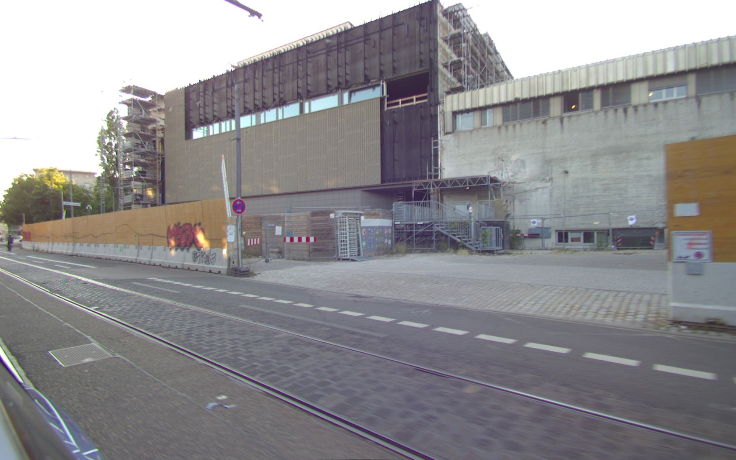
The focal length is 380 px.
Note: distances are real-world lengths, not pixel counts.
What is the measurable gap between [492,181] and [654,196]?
9256 mm

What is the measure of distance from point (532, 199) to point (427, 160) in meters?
8.31

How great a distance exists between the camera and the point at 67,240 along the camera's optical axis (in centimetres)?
3238

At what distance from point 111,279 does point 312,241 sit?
27.5 feet

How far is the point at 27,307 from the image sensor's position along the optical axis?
8.19 meters

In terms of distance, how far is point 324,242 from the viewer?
19.3 metres

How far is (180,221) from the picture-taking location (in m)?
18.0

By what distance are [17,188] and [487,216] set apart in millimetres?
80231

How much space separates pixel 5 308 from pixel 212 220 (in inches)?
317

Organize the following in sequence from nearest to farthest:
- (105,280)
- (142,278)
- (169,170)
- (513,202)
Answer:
1. (105,280)
2. (142,278)
3. (513,202)
4. (169,170)

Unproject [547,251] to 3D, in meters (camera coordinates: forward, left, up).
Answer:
(21.06, -10.17, -1.23)

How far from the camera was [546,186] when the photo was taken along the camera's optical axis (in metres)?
26.0

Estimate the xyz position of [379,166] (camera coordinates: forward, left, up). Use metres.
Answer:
(32.47, -1.48, 5.13)

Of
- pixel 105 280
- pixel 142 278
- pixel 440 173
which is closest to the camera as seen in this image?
pixel 105 280

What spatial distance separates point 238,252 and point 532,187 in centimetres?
2044

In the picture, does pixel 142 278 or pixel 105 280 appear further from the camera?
pixel 142 278

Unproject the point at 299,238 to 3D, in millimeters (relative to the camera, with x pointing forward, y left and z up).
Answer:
(18817, 3100, -456)

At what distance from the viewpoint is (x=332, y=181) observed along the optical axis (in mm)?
34939

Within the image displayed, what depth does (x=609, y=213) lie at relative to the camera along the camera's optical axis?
1975 centimetres

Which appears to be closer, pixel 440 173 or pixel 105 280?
pixel 105 280

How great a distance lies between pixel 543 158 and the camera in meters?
26.1

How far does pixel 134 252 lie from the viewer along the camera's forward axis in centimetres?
2198
